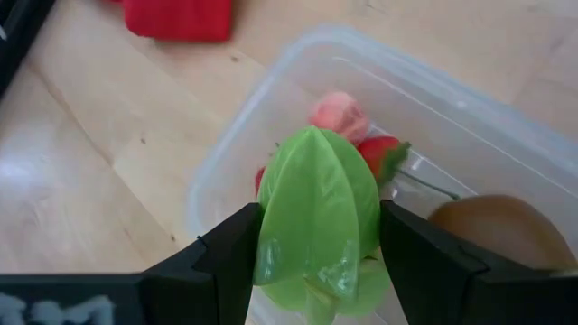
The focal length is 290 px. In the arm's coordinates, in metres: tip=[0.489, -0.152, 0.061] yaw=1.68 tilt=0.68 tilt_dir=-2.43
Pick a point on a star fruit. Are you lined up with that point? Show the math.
Star fruit: pixel (318, 217)
Spot straight below the gripper: (317, 213)
Gap right in the picture ≈ 0.006 m
Gap up in the picture ≈ -0.002 m
Picture right, in the arm's axes = (cos(yaw), sin(yaw)) = (cos(1.68), sin(1.68)) = (-0.109, 0.994)
Picture up, in the arm's axes = (-sin(yaw), cos(yaw)) = (-0.994, -0.109)
Move = gap right · picture right + gap up · picture up = 0.006 · (-0.109, 0.994) + (-0.002) · (-0.994, -0.109) = (0.001, 0.006) m
Goal = tip + move = (0.489, -0.152) + (0.001, 0.006) = (0.490, -0.146) m
Distance to move = √(0.001² + 0.006²) = 0.006 m
Lined up (within 0.02 m)? 0.006 < 0.02, so yes
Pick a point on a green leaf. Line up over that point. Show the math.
Green leaf: pixel (392, 162)
Spot straight below the gripper: (317, 213)
Gap right in the picture ≈ 0.023 m
Gap up in the picture ≈ 0.027 m
Picture right, in the arm's axes = (cos(yaw), sin(yaw)) = (cos(1.68), sin(1.68)) = (-0.109, 0.994)
Picture up, in the arm's axes = (-sin(yaw), cos(yaw)) = (-0.994, -0.109)
Move = gap right · picture right + gap up · picture up = 0.023 · (-0.109, 0.994) + 0.027 · (-0.994, -0.109) = (-0.029, 0.020) m
Goal = tip + move = (0.489, -0.152) + (-0.029, 0.020) = (0.460, -0.132) m
Distance to move = √((-0.029)² + 0.020²) = 0.035 m
Lined up to begin with (within 0.02 m)? 0.035 ≥ 0.02, so no
